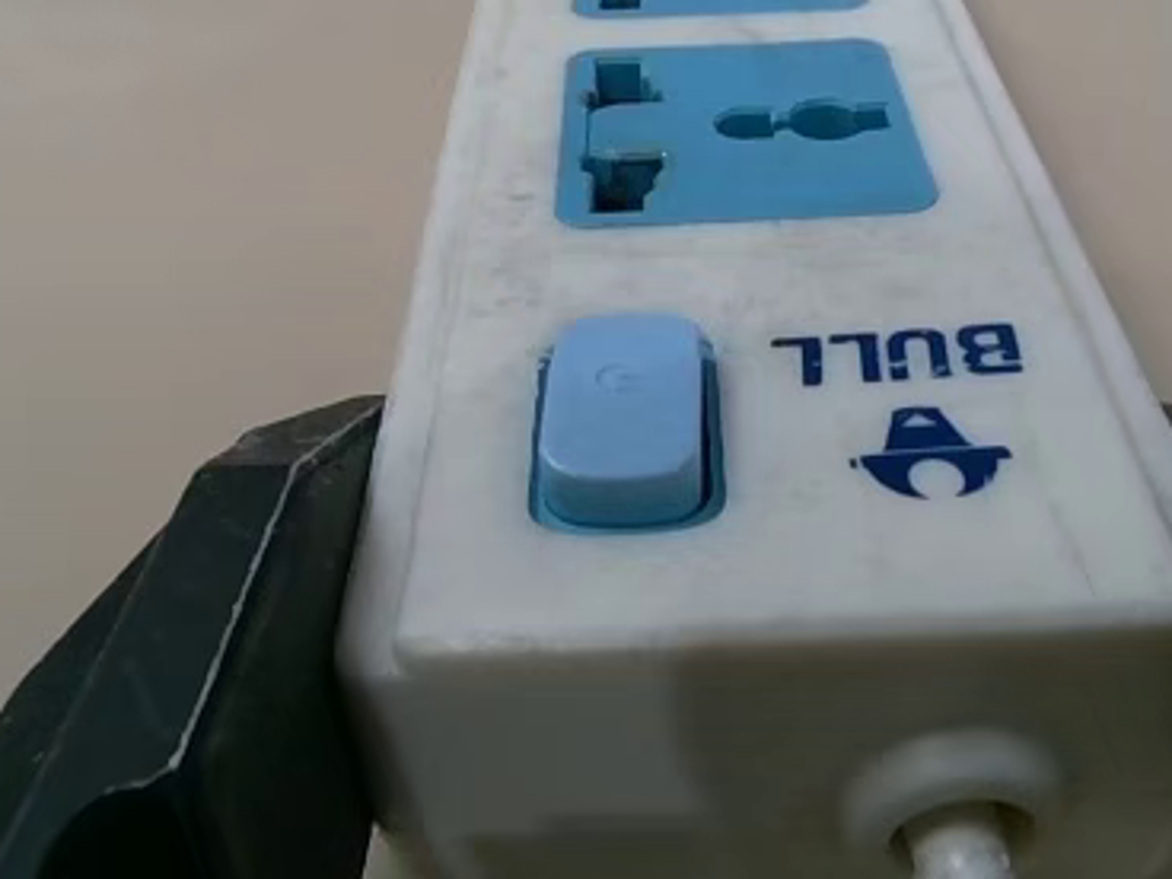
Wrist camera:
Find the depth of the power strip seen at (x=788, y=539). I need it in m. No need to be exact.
It's about 0.08 m away.
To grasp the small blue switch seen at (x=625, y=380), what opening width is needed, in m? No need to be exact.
It's about 0.01 m across.
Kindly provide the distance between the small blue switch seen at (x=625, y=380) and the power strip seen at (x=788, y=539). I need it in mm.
Around 15 mm, point to point.
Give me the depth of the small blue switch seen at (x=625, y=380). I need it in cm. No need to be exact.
It's about 8 cm away.
